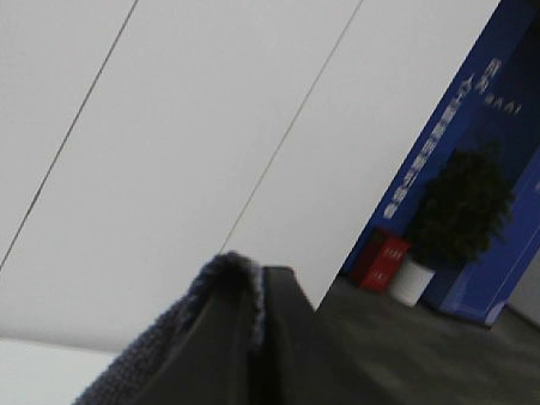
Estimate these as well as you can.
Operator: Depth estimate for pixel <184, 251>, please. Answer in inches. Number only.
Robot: 46.2
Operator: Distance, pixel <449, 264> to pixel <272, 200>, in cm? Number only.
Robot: 480.4
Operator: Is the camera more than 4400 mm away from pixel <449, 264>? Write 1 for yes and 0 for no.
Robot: 1
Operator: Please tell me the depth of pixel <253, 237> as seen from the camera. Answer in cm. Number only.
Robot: 125.5
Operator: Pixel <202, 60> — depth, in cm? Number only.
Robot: 99.5
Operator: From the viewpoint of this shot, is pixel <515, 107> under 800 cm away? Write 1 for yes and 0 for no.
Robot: 1
